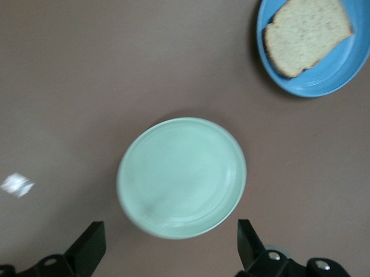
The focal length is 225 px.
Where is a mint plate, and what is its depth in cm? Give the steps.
Location: (181, 176)
Edge pixels: (135, 224), (228, 131)
Apparent size = sqrt((228 - 135)**2 + (224 - 131)**2) = 132 px
Physical size ~ 20.6 cm
Depth = focal length * physical size / apparent size = 225 * 20.6 / 132 = 35.1 cm
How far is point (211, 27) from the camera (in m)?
0.33
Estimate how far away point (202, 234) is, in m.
0.41
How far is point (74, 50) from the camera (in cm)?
30.5
